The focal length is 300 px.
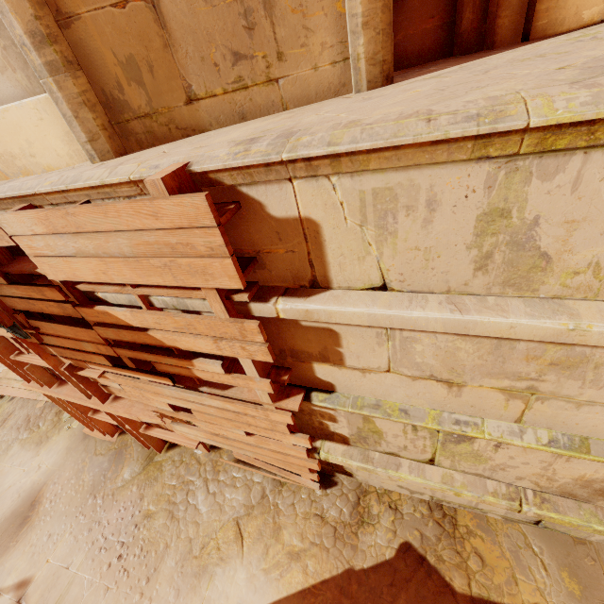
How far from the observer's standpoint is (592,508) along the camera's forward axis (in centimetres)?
255

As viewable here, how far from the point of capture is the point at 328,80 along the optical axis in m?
2.64

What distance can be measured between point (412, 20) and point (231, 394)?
4.18 meters

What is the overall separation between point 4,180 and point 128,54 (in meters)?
1.66

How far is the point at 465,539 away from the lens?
3299mm

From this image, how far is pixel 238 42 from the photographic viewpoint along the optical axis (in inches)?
95.8

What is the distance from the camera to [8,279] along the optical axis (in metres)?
2.94

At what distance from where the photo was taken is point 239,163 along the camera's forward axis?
1.56 metres

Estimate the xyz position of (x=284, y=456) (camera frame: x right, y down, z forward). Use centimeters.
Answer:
(-21, 185, 362)

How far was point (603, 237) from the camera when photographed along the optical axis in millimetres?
1307

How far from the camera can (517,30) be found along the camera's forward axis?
2881mm

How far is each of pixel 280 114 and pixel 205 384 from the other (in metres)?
2.72

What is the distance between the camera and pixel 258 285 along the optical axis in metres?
2.13

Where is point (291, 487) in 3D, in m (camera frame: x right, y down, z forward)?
(-0.15, 2.60, 4.23)

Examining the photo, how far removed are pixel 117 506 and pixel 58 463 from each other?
2.36 meters

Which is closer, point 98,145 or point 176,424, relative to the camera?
point 98,145

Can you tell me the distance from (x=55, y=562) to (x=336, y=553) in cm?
433

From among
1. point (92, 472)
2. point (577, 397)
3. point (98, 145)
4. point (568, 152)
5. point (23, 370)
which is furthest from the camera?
point (92, 472)

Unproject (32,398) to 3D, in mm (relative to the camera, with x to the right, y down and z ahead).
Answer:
(-7235, 2598, 8109)

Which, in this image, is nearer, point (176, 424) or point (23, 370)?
point (176, 424)

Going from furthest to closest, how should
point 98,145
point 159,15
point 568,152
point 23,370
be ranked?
point 23,370
point 98,145
point 159,15
point 568,152

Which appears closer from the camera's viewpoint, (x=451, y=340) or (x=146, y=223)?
(x=146, y=223)

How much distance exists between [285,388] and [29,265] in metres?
2.62
